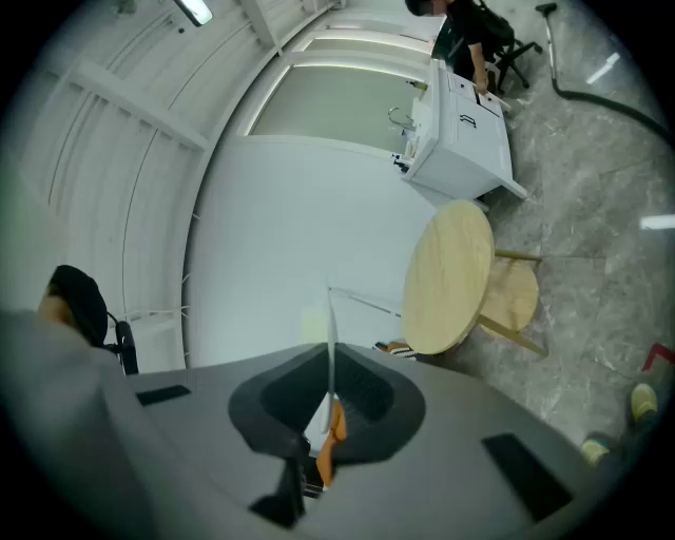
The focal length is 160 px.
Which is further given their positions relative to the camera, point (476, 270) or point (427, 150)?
point (427, 150)

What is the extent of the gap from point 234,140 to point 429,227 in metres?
1.99

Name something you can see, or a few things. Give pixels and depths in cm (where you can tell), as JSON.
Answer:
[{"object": "table", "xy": [448, 280], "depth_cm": 44.4}, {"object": "white sink counter", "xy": [459, 132]}]

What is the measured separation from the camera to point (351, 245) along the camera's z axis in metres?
1.21

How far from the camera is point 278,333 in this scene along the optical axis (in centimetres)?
132.7

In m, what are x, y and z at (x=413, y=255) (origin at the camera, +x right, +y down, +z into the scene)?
(0.420, -0.060, 0.824)

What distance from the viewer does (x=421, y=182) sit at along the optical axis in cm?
108.8

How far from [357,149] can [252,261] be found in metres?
1.30

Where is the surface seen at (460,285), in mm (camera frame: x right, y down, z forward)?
(344, 52, 380)

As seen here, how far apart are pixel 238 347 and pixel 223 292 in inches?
23.30

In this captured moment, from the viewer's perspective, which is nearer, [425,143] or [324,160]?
[425,143]

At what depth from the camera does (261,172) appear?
1242mm

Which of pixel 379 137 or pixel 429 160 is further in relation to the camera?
pixel 379 137

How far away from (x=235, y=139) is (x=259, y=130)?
0.28 meters

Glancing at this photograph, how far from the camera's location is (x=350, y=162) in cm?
115.9

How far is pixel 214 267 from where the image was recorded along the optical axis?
4.456 feet

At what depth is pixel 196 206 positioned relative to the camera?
1344 millimetres

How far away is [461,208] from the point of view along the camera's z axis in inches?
17.14
